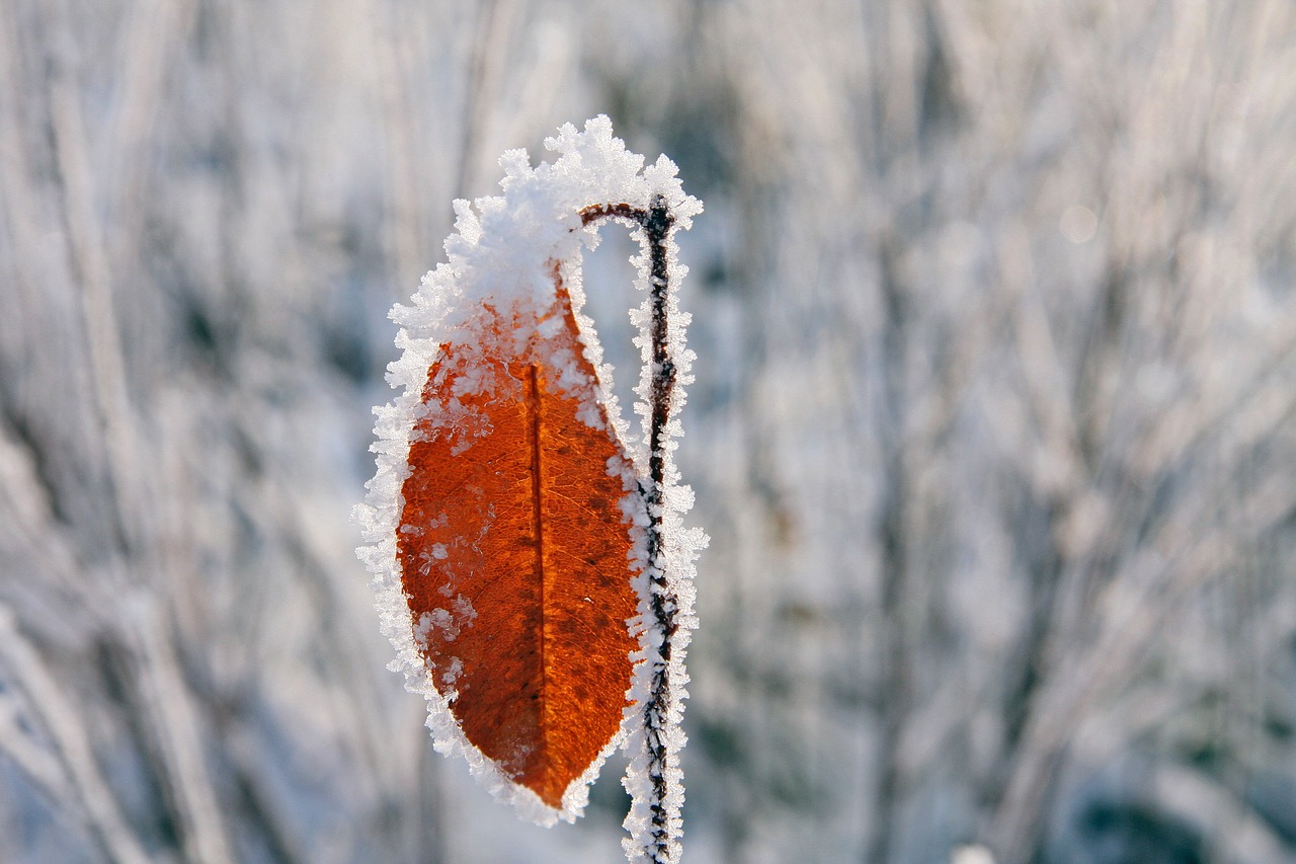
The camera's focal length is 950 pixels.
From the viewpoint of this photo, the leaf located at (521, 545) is 7.8cm away.
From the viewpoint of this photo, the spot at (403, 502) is 7.5cm away.
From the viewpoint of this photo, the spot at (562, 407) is 7.2cm away.
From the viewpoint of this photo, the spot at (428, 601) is 7.7cm away.
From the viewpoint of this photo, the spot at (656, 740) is 7.2cm away.
